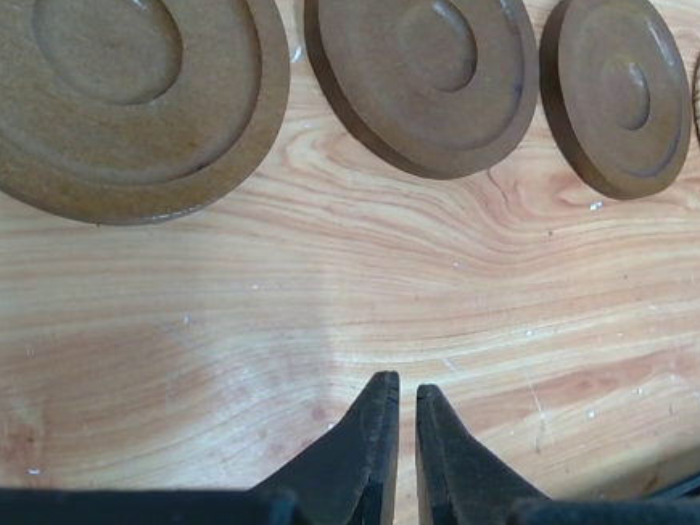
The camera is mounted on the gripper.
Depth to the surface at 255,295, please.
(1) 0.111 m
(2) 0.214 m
2
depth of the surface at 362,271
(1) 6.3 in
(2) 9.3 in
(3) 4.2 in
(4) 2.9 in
2
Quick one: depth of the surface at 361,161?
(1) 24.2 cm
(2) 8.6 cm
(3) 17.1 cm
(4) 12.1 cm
1
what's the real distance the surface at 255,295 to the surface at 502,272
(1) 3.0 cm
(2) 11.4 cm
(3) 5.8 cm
2
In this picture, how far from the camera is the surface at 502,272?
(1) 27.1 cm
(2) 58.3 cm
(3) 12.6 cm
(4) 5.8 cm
1
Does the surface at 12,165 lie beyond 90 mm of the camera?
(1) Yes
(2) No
1
